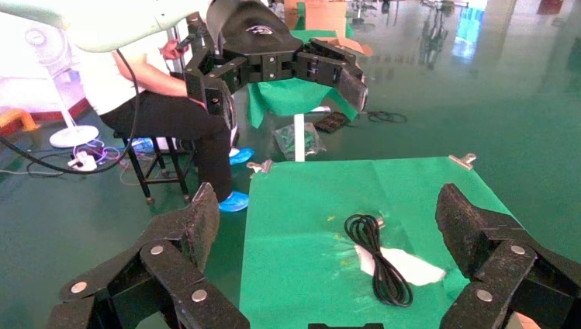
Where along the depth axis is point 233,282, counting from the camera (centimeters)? 142.1 centimeters
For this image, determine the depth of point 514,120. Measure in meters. 2.332 meters
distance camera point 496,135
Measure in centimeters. 218.8 centimeters
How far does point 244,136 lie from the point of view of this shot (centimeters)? 252.4 centimeters
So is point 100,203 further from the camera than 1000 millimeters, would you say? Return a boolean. true
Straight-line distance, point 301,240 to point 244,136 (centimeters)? 192.4 centimeters
